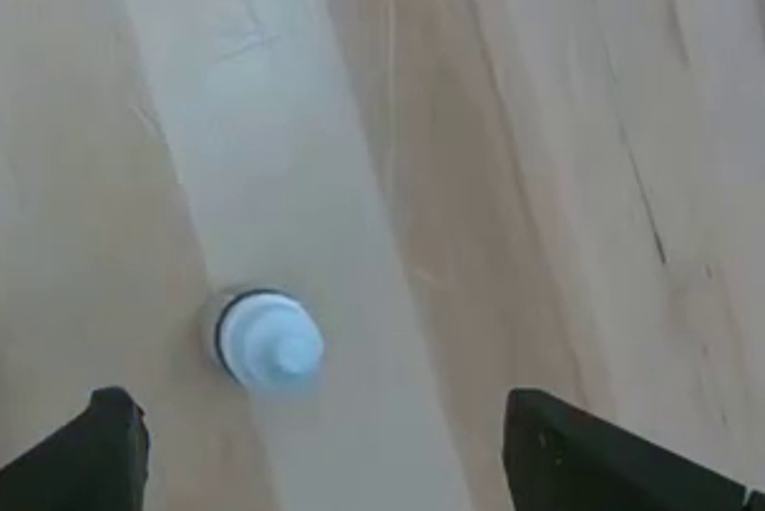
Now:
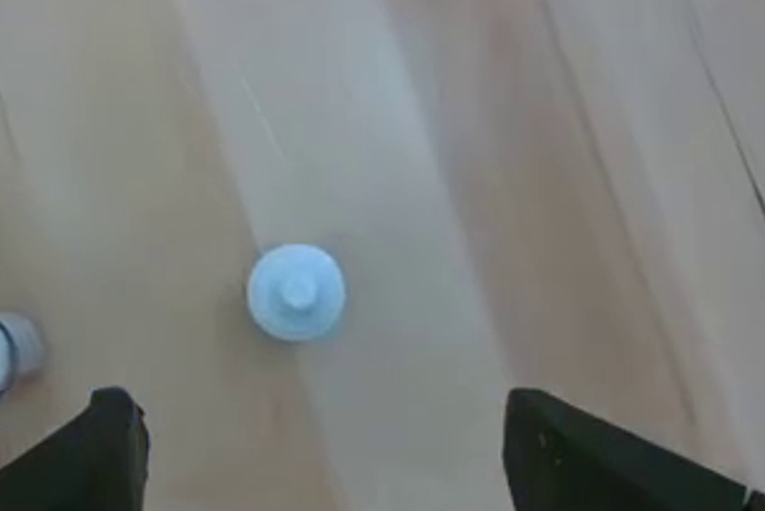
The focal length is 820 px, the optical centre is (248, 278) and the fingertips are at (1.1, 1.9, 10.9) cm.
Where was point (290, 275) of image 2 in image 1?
[249, 315]
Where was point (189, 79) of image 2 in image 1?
[142, 109]
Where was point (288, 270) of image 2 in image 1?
[247, 311]
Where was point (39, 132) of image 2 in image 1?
out of view
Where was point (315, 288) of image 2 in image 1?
[275, 327]
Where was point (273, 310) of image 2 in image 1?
[228, 346]
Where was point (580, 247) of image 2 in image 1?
[508, 287]
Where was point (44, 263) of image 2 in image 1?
out of view
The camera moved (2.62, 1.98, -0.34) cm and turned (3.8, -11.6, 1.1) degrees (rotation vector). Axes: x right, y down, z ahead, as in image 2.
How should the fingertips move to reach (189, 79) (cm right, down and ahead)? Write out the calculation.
In image 1: (142, 109)
Lens distortion: small
Without the rotation = (142, 109) rotated by (-3.8, 11.6, -1.1) degrees = (306, 166)
Shift in x = 306 − 189 = 117 px
Pixels from centre = 306 − 248 = 58 px
Depth = (focal length × move right − pixels from centre × move ahead) / shift = (820 × 2.62 − 58 × (-0.34)) / 117 = (2148.4 − (-19.72)) / 117 = 2168.12 / 117 = 18.5 cm
Right of the camera = (x − centre x) × depth / focal length = (189 − 248) × 18.5 / 820 = -1.3 cm
Down from the camera = (y − centre y) × depth / focal length = (79 − 278) × 18.5 / 820 = -4.5 cm
Offset = (right, down, depth) − fingertips = (-1.3, -4.5, 18.5) − (1.1, 1.9, 10.9) = (-2.4, -6.4, 7.6) cm
Between the fingers? no
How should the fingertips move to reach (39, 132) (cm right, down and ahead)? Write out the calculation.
In image 1: out of view, so can't triangulate
Depth ≈ 18.2 cm
Right of the camera = (x − centre x) × depth / focal length = (39 − 248) × 18.2 / 820 = -4.6 cm
Down from the camera = (y − centre y) × depth / focal length = (132 − 278) × 18.2 / 820 = -3.2 cm
Offset = (right, down, depth) − fingertips = (-4.6, -3.2, 18.2) − (1.1, 1.9, 10.9) = (-5.7, -5.1, 7.3) cm
Between the fingers? no
